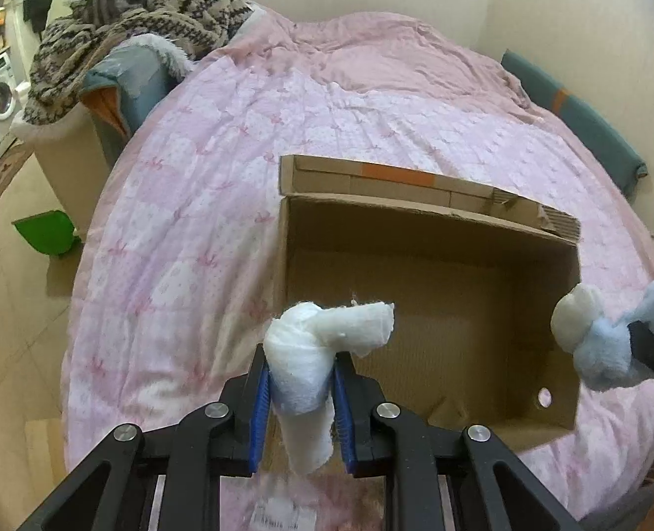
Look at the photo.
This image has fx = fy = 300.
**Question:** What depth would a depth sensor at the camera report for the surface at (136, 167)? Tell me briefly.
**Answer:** About 32.5 cm.

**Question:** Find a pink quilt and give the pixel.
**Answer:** (216, 213)

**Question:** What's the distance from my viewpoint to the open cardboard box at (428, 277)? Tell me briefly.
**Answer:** Close to 30.4 cm.

